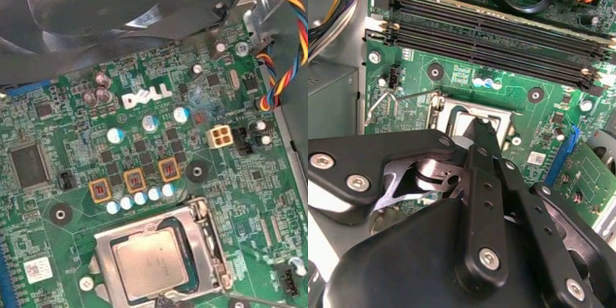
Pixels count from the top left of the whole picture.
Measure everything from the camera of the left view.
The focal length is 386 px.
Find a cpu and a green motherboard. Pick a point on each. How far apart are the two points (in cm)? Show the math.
Cpu: at (148, 261), depth ≈ 19.6 cm
Green motherboard: at (160, 159), depth ≈ 20.3 cm
Gap in the image plane ≈ 5.2 cm
Depth gap = 20.3 − 19.6 = 0.7 cm
Total distance = √(gap in the image plane² + depth gap²) = √(5.2² + 0.7²) = 5.2 cm
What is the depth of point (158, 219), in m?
0.199
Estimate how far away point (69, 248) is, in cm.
20.2
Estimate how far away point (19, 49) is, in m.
0.137
